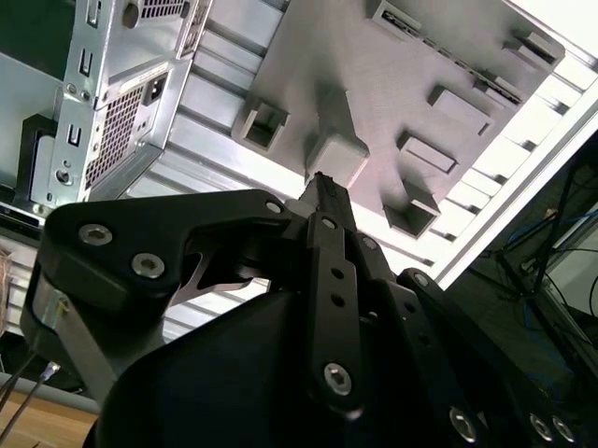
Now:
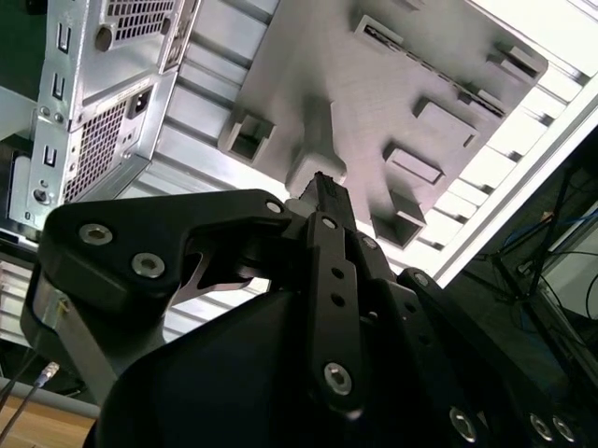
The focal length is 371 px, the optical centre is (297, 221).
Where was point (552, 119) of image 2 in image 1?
[567, 108]
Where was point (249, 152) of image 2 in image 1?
[264, 141]
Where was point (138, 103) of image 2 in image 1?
[154, 89]
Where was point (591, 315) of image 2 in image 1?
[595, 313]
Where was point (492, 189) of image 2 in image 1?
[506, 179]
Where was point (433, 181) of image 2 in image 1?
[447, 170]
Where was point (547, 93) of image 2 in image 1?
[562, 81]
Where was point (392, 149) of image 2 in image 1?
[407, 138]
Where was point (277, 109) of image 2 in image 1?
[292, 98]
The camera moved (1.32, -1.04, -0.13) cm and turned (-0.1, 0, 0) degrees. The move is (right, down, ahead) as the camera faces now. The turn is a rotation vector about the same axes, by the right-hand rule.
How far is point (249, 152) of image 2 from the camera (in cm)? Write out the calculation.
Same point in image 1: (264, 141)
Lens distortion: small
Without the rotation = (264, 141) rotated by (0.1, 0, 0) degrees = (264, 140)
Disparity in x = 264 - 249 = 15 px
Pixels from centre = 264 - 297 = -33 px
Depth = (focal length · move right - pixels from centre · move ahead) / disparity = (371 · 1.32 - (-33) · (-0.13)) / 15 = (489.72 - 4.29) / 15 = 485.43 / 15 = 32.4 cm
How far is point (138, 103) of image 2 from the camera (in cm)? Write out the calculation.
Same point in image 1: (154, 89)
Lens distortion: small
Without the rotation = (154, 89) rotated by (0.1, 0, 0) degrees = (154, 88)
Disparity in x = 154 - 138 = 16 px
Pixels from centre = 154 - 297 = -143 px
Depth = (focal length · move right - pixels from centre · move ahead) / disparity = (371 · 1.32 - (-143) · (-0.13)) / 16 = (489.72 - 18.59) / 16 = 471.13 / 16 = 29.4 cm
